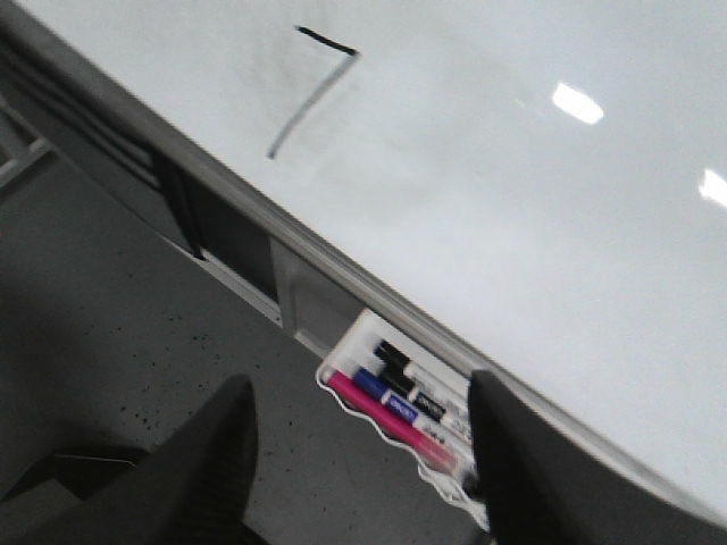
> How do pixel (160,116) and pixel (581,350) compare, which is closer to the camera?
Pixel (581,350).
